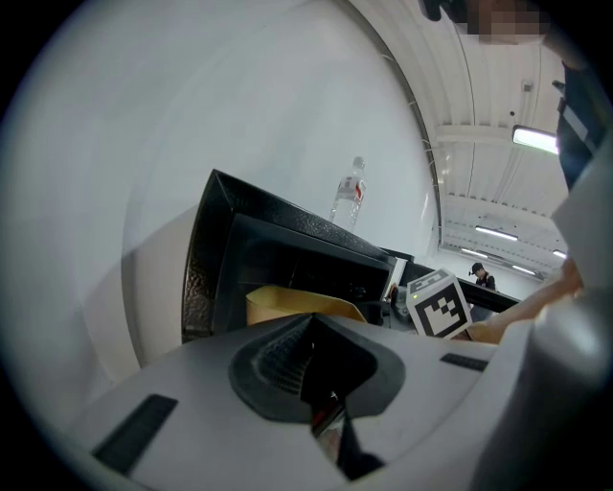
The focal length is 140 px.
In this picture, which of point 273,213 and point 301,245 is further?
point 301,245

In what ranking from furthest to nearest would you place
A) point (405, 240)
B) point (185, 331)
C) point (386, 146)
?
point (405, 240) → point (386, 146) → point (185, 331)

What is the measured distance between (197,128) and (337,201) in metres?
0.424

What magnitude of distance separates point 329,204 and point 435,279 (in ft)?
1.744

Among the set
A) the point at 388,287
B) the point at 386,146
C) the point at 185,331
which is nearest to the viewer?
the point at 185,331

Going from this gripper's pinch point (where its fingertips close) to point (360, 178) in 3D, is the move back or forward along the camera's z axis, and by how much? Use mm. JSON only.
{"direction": "forward", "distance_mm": 219}

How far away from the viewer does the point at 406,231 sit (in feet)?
4.673

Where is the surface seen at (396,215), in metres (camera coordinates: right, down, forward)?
(0.760, -0.250, 1.131)

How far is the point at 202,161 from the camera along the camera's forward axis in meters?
0.302

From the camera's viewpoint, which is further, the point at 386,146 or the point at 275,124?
the point at 386,146

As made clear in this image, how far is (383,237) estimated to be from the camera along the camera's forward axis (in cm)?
105.8

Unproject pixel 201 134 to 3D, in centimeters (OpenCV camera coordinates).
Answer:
(-28.4, -29.1, 27.6)

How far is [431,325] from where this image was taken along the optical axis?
0.113 m

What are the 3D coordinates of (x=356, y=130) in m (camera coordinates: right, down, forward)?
(0.252, -0.592, 0.621)

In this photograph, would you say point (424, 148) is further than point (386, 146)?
Yes

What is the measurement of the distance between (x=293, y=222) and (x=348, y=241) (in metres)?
0.081

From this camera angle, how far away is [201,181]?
31.6cm

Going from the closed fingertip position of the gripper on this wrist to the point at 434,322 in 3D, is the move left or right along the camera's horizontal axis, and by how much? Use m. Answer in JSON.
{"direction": "right", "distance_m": 0.126}

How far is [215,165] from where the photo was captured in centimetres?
32.7

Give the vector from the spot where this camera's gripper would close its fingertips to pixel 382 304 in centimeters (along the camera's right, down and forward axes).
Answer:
(12.0, 5.1, 11.3)

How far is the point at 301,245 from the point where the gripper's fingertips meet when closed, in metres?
0.056

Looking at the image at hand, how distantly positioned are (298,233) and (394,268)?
0.291m

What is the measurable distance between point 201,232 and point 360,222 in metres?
0.831

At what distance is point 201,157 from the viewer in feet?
0.975

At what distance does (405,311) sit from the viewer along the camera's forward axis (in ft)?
0.505

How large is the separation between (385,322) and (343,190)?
294mm

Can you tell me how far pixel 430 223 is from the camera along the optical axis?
2436 millimetres
